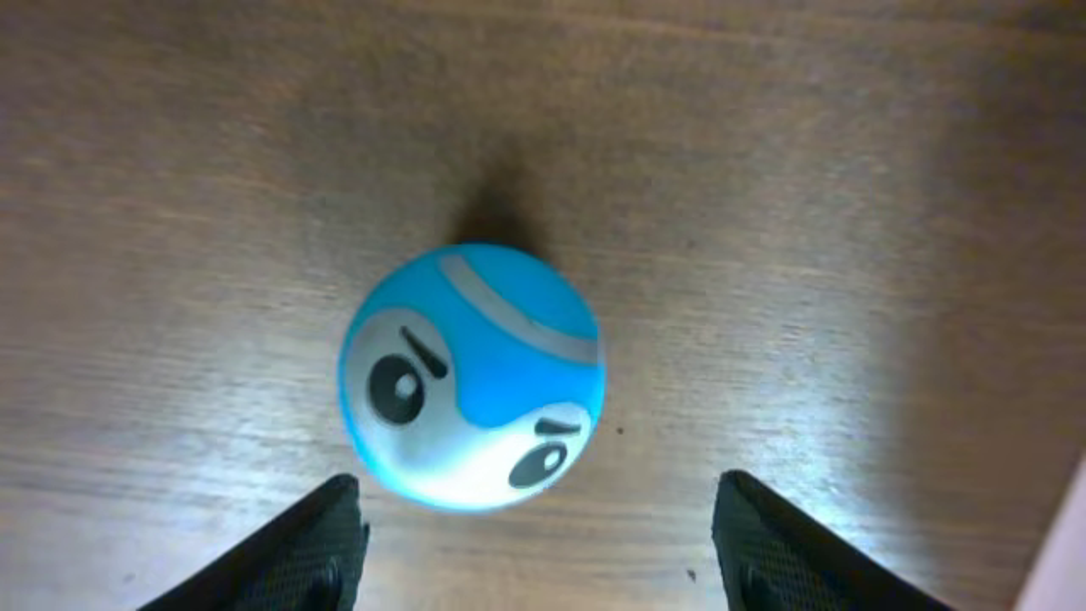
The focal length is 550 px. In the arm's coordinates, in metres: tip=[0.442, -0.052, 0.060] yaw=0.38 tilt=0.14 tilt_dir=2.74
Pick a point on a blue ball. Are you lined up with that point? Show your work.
Blue ball: pixel (472, 381)
Spot straight below the gripper: (546, 461)
Offset right in the picture: about -0.014 m
Offset up in the picture: about 0.017 m
Picture right, in the arm's axes = (cos(yaw), sin(yaw)) = (cos(0.38), sin(0.38)) = (0.929, 0.371)
Picture up, in the arm's axes = (-sin(yaw), cos(yaw)) = (-0.371, 0.929)
Move = offset right * picture right + offset up * picture up = -0.014 * (0.929, 0.371) + 0.017 * (-0.371, 0.929) = (-0.019, 0.011) m
New position = tip + move = (0.442, -0.052) + (-0.019, 0.011) = (0.423, -0.041) m
Distance to move = sqrt((-0.019)^2 + 0.011^2) = 0.022 m
Lined up (within 0.02 m)? 0.022 >= 0.02, so no
